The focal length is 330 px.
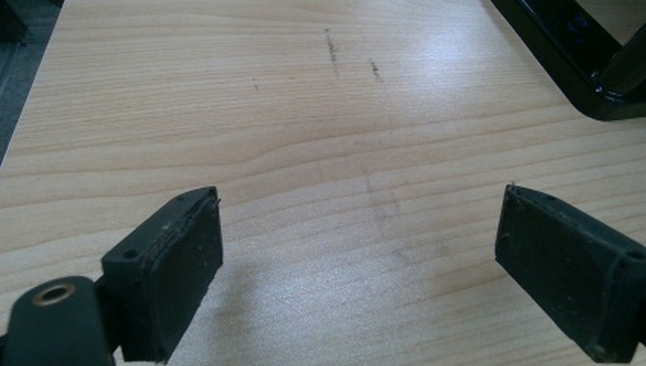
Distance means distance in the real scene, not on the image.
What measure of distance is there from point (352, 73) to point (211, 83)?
0.241 ft

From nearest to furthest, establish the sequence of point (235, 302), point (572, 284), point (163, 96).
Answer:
point (572, 284), point (235, 302), point (163, 96)

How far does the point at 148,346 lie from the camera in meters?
0.064

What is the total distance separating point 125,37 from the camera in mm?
182

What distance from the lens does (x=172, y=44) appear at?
0.595 feet

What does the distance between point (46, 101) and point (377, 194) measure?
16.0cm

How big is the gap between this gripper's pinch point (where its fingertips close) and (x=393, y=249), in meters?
0.027

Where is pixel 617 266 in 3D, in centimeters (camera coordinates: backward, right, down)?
(-6.0, 5.4, 1.5)

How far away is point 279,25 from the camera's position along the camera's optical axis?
0.195 metres

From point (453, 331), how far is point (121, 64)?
0.641 feet

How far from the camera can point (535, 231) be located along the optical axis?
0.263ft

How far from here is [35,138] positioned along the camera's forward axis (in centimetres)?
14.3

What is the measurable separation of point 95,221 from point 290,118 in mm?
90

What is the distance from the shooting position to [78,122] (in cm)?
14.9

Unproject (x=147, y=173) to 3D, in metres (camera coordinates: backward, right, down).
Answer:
(-0.137, -0.073, -0.004)

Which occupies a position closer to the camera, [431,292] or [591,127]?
[431,292]

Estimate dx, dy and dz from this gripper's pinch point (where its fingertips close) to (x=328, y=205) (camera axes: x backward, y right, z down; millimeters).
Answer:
(-20, -8, 1)

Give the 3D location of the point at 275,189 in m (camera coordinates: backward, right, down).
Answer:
(-0.136, -0.020, 0.003)

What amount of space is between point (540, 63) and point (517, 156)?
7.6 cm

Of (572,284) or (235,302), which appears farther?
(235,302)

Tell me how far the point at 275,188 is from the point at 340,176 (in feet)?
0.092

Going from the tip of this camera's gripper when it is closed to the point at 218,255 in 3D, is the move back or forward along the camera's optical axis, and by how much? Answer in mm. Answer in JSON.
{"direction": "back", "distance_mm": 22}

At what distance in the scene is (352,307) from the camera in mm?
113

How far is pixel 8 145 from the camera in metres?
0.141

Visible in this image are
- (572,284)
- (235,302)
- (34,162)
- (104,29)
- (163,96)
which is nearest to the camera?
(572,284)

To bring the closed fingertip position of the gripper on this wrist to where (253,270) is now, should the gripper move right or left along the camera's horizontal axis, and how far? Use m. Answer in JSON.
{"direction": "left", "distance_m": 0.034}
